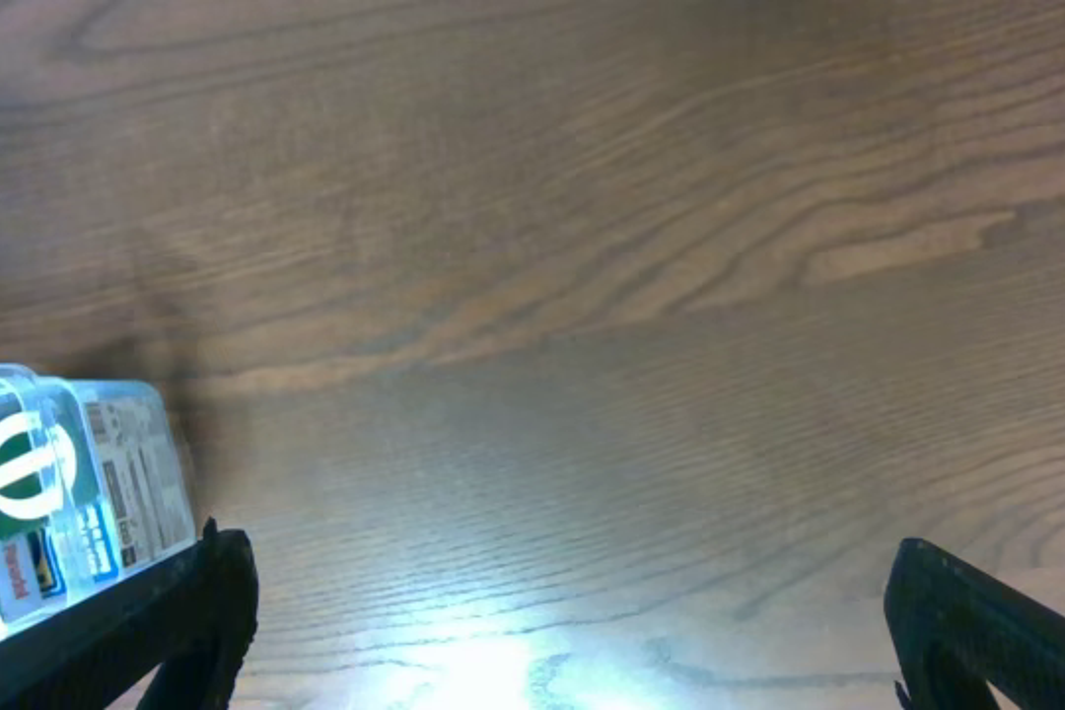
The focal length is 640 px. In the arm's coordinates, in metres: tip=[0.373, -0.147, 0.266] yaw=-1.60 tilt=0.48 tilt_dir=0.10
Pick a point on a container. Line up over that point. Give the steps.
Container: pixel (66, 486)
Where the gripper would land: (605, 434)
Gap right in the image ≈ -0.259 m
Gap up in the image ≈ -0.022 m
Image right, in the arm's axes = (cos(yaw), sin(yaw)) = (cos(-1.60), sin(-1.60)) = (-0.029, -1.000)
Image up, in the arm's axes = (-sin(yaw), cos(yaw)) = (1.000, -0.029)
Move = gap right × image right + gap up × image up = -0.259 × (-0.029, -1.000) + (-0.022) × (1.000, -0.029) = (-0.014, 0.260) m
Goal = tip + move = (0.373, -0.147) + (-0.014, 0.260) = (0.359, 0.113) m
Distance to move = √((-0.014)² + 0.260²) = 0.260 m
Lined up before moving (within 0.02 m)? 0.260 ≥ 0.02, so no
